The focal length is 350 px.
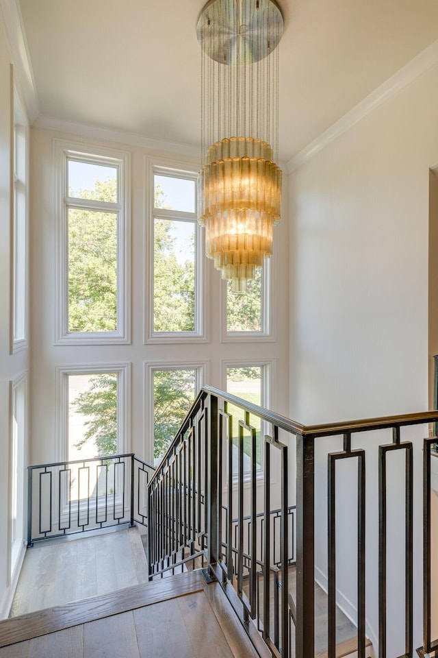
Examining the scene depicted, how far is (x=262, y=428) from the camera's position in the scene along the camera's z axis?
507 centimetres

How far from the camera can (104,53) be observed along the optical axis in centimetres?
303

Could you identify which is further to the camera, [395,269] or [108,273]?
[108,273]

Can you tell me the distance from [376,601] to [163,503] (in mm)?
2427

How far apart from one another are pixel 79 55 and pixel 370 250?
3.29 metres

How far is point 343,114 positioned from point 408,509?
4.08m

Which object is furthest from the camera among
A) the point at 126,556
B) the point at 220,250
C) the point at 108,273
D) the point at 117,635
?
the point at 108,273

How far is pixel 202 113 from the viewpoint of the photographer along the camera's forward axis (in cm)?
387

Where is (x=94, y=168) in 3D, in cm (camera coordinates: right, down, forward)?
(-160, -204, 443)

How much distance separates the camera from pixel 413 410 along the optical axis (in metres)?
3.14

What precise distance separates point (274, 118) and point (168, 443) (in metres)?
4.19

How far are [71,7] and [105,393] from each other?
3.75 metres

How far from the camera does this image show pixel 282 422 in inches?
43.8

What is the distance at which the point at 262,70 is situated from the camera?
3.17 metres

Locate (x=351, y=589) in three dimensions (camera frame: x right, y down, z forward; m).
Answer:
(1.43, 2.81, 3.74)

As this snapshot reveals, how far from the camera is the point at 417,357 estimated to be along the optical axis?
3.12 metres

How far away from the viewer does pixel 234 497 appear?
16.4 feet

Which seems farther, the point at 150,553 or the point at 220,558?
the point at 150,553

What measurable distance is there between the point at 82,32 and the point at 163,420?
411cm

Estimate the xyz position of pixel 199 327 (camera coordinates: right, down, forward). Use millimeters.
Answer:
(-272, -24, 4844)

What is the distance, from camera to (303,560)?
3.37ft

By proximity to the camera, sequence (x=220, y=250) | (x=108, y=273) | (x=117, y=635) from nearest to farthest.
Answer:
1. (x=117, y=635)
2. (x=220, y=250)
3. (x=108, y=273)

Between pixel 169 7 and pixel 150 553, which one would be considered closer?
pixel 169 7
